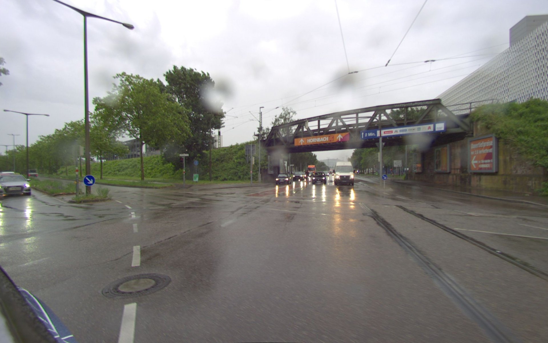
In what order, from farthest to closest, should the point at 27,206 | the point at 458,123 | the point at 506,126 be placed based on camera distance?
the point at 458,123 > the point at 506,126 > the point at 27,206

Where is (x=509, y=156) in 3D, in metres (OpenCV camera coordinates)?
(16.68, -0.95, 19.82)

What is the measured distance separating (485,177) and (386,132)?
1093 centimetres

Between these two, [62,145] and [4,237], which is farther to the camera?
[62,145]

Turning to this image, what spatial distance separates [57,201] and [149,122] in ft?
52.7

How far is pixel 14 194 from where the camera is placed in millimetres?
19282

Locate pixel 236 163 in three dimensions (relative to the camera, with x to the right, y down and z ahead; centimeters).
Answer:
(-493, -97, 4179)

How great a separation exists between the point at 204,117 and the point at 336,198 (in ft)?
101

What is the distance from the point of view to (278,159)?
190ft

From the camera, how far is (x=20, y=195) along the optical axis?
1953 centimetres

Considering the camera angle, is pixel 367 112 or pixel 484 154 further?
pixel 367 112

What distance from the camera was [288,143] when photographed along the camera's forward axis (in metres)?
43.2

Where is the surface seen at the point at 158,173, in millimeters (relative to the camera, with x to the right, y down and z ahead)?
(-23426, 681, 59989)

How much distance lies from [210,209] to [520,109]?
24.7m

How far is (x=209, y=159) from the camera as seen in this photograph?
45.1 metres

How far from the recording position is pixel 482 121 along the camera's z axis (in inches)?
905

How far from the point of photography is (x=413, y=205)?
12.4 metres

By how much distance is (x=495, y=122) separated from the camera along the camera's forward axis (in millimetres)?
21695

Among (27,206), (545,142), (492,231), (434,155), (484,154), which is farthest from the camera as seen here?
(434,155)

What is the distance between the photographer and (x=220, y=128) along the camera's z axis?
43.2 m

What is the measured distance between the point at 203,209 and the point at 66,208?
6.61 m

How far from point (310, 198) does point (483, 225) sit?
9358mm
